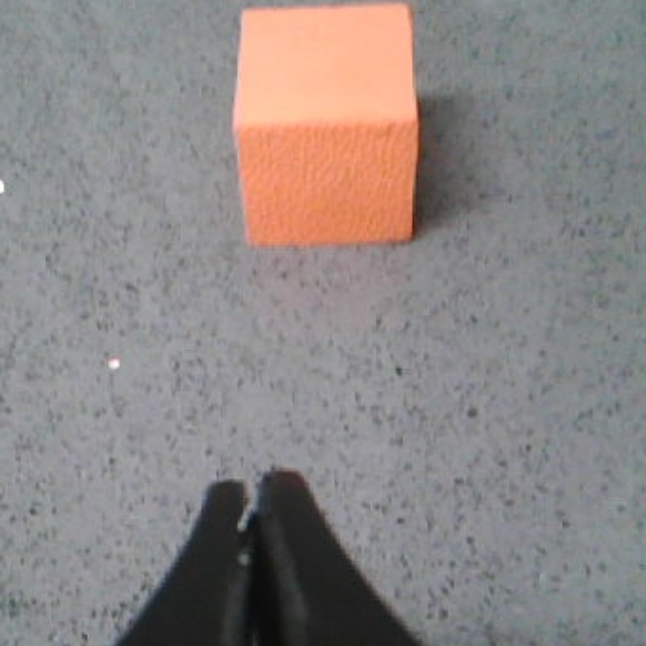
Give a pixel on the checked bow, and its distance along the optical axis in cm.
can't see any checked bow

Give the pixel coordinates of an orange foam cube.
(329, 124)

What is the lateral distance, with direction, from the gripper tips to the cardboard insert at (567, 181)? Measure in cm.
can't see any cardboard insert

